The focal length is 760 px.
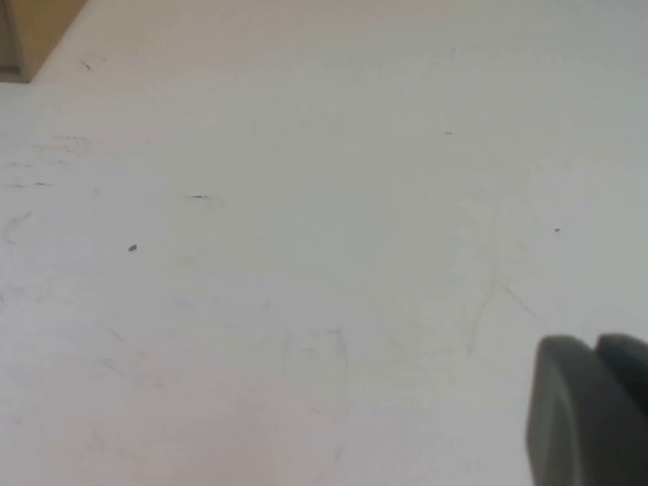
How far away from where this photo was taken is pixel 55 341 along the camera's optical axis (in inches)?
11.71

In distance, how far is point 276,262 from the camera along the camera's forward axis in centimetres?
33.8

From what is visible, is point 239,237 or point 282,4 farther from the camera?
point 282,4

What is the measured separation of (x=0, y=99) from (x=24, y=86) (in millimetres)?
17

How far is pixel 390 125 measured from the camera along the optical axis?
42.9 cm

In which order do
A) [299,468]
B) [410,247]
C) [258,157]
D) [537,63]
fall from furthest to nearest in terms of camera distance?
1. [537,63]
2. [258,157]
3. [410,247]
4. [299,468]

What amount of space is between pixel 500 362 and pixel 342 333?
0.203 feet

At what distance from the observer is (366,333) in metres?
0.31

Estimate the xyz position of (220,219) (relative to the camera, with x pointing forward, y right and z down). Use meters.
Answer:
(0.360, -0.049, -0.011)

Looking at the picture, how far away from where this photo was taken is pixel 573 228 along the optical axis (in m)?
0.36

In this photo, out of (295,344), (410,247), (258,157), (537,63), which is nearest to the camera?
(295,344)

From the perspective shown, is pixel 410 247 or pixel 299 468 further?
pixel 410 247

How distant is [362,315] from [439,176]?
0.11m

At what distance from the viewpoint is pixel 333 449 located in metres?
0.26

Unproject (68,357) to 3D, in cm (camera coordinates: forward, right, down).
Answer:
(29.1, -9.8, 4.4)

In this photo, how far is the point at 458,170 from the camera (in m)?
0.40

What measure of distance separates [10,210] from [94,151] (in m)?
0.06

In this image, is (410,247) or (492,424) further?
(410,247)

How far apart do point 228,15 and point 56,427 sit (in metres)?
0.35

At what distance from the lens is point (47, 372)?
0.28 m

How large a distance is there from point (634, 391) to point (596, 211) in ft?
0.97

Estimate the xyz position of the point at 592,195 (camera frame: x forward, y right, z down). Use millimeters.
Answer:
(384, 132, -23)

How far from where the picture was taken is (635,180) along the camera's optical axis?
0.40 meters
